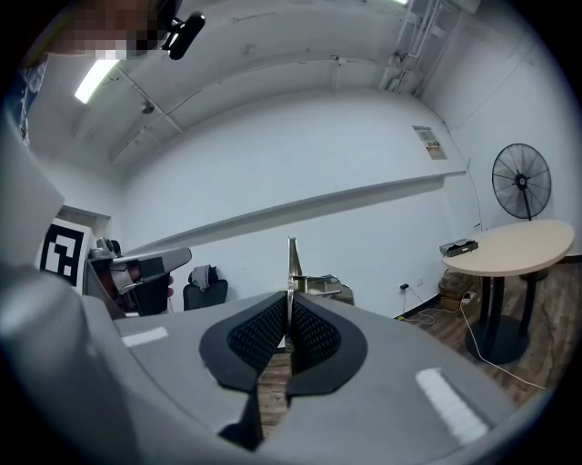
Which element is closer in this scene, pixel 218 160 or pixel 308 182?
pixel 308 182

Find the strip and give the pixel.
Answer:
[292,264]

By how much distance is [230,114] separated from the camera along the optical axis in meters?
1.498

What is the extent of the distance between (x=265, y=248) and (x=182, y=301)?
1.360 m

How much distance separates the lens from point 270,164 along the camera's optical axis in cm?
131.5

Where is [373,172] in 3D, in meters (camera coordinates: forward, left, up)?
(1.210, -0.831, 0.584)

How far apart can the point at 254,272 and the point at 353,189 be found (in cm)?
128.5

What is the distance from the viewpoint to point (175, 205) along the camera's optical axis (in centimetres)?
137.5

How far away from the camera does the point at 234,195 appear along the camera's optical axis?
51.32 inches

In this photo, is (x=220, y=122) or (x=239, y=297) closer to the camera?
(x=239, y=297)

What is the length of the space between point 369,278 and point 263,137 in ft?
6.292

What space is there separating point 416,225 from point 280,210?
1584mm

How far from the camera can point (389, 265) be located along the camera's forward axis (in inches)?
49.11

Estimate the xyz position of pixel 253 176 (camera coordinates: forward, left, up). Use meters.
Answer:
(1.314, 0.384, 0.538)

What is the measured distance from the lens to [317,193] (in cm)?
122.9

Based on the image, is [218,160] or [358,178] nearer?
[358,178]

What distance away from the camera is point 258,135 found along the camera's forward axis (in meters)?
1.386

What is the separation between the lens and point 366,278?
125.5 centimetres
